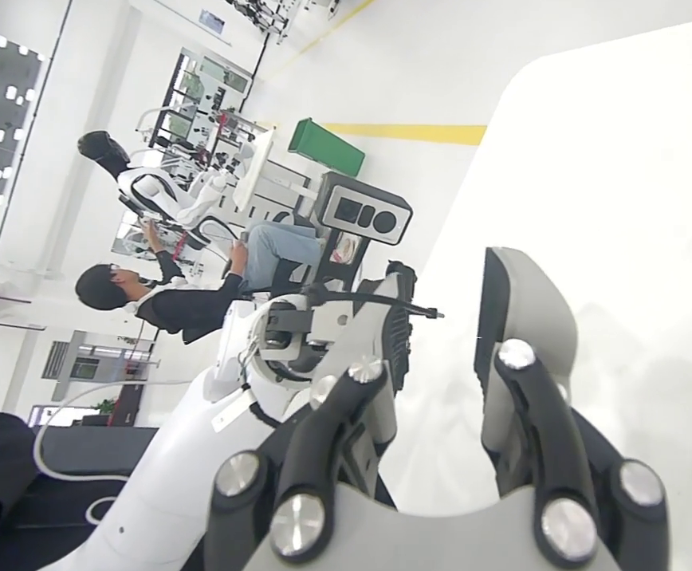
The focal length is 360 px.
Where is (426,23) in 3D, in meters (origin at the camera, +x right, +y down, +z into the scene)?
(0.561, -1.799, 2.307)

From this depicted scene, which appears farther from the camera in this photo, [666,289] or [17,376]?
[17,376]

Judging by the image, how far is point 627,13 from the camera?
982 millimetres

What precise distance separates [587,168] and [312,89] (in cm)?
480.6

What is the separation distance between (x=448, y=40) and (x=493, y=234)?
7.149ft

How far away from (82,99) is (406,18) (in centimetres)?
503.8

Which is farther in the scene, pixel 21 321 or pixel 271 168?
pixel 21 321

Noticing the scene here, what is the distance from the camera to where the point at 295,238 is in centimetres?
229.4

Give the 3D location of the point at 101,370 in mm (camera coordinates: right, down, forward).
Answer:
(-3293, 1186, 6190)

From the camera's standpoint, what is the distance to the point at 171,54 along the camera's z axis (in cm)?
605.1

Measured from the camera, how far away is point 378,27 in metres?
3.106

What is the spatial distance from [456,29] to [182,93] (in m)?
5.213

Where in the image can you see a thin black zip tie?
(421, 312)

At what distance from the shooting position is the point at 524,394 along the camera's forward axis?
0.072m

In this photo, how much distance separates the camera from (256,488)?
73 millimetres

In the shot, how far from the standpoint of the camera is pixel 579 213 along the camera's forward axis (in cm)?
30.8

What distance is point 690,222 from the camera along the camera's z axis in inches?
8.54

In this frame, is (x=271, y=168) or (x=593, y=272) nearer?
(x=593, y=272)
